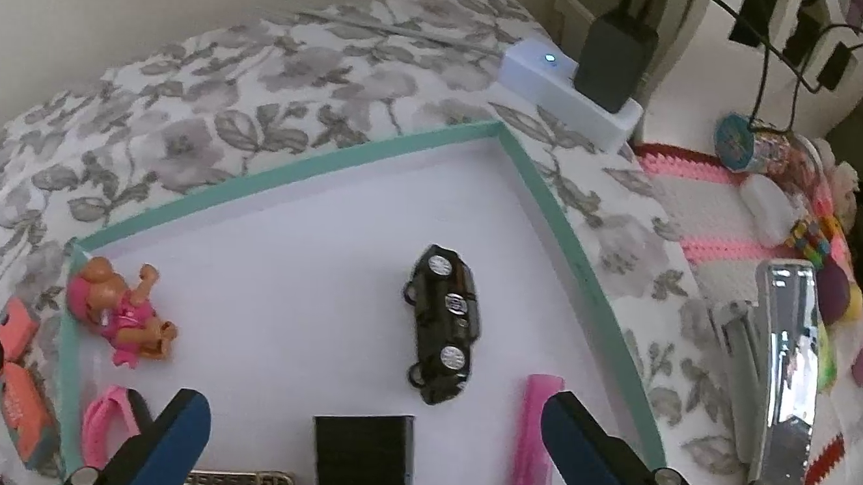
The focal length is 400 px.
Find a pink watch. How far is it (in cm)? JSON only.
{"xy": [105, 419], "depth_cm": 18.1}
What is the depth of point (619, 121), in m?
0.233
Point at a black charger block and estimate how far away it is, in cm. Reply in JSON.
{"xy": [364, 471], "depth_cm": 14.8}
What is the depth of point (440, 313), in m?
0.175
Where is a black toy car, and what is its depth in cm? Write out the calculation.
Location: (444, 325)
Edge pixels: (438, 245), (446, 401)
Apparent span = sqrt((446 - 438)^2 + (401 - 245)^2) = 156 px
True span: about 7.2 cm
Distance from the camera = focal length * true span / apparent span = 400 * 7.2 / 156 = 18.5 cm
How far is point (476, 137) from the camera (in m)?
0.235
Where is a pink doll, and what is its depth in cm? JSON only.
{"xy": [118, 312], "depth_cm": 18.8}
